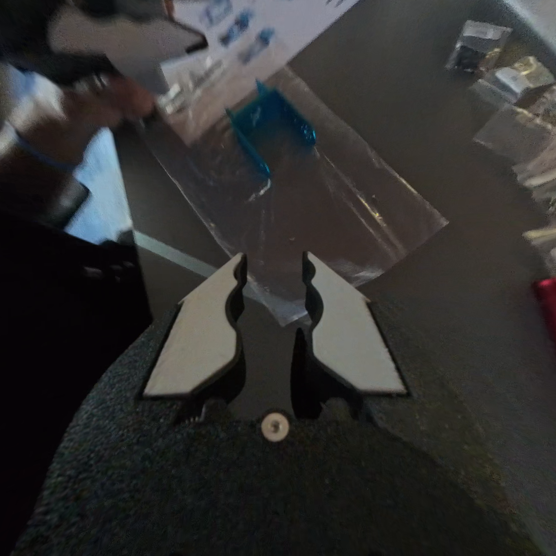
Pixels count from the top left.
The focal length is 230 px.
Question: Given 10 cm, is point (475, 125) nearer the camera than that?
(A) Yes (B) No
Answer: B

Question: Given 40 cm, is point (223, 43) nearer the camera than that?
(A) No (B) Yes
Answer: B

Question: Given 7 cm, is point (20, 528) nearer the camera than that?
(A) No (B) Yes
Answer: A

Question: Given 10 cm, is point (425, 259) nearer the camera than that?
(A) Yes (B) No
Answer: B

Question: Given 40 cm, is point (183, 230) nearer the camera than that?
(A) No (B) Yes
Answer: B

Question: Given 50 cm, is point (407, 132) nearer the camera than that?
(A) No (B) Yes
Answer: B

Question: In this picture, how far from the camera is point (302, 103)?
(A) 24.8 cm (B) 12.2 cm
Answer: A

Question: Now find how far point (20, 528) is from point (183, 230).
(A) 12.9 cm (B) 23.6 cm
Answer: B

